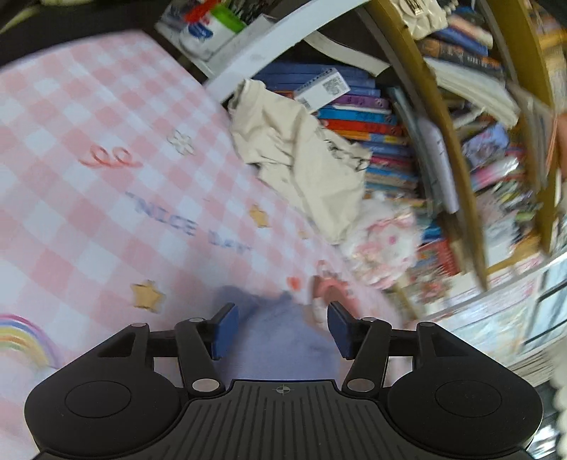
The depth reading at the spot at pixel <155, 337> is 8.5 centimetres.
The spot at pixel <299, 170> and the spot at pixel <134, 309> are 33.9 centimetres apart.
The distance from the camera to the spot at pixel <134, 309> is 16.6 centimetres.
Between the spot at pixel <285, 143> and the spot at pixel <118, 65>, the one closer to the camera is the spot at pixel <118, 65>.
